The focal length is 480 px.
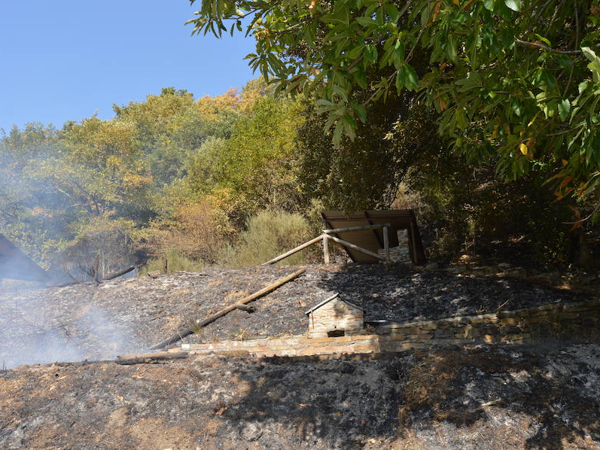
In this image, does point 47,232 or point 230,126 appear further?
point 230,126

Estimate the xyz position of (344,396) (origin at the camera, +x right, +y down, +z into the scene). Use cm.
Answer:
(44, 172, 485)

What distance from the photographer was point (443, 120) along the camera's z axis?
14.8ft

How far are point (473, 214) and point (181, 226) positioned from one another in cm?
1504

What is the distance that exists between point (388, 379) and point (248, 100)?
3408 centimetres

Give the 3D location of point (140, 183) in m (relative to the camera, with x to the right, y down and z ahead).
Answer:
(-8.98, -2.31, 27.06)

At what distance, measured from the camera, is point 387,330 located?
8.50m

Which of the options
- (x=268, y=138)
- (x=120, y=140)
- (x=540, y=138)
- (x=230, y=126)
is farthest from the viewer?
(x=230, y=126)

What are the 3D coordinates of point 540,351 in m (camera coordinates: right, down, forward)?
(2.75, 1.44, 5.55)

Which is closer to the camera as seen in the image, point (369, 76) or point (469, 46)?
point (469, 46)

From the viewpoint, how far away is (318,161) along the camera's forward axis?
1046 cm

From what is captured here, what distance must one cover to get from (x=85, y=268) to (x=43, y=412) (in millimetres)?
19359

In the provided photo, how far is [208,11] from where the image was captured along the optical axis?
441 centimetres

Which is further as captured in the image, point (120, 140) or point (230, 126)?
point (230, 126)

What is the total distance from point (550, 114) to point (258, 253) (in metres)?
14.0

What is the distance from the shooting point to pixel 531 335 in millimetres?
8184

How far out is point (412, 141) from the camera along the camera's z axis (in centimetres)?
954

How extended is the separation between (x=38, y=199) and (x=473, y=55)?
87.6 ft

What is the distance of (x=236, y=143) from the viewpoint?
2327 centimetres

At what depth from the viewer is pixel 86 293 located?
12.2 m

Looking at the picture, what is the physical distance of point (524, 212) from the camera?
11250 millimetres

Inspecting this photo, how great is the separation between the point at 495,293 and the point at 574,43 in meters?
5.41

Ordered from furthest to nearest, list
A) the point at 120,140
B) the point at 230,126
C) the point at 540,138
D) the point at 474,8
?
the point at 230,126
the point at 120,140
the point at 540,138
the point at 474,8
